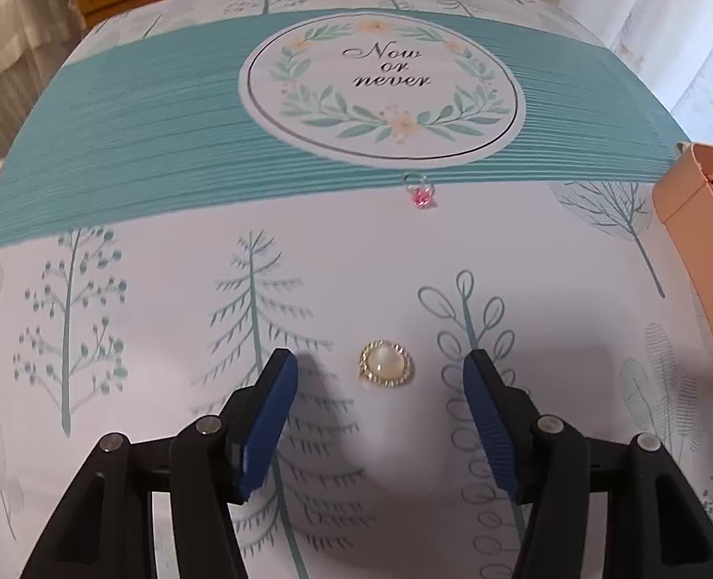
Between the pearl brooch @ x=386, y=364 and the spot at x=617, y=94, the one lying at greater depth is the spot at x=617, y=94.
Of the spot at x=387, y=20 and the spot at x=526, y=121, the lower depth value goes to the spot at x=526, y=121.
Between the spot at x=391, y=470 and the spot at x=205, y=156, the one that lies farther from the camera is the spot at x=205, y=156.
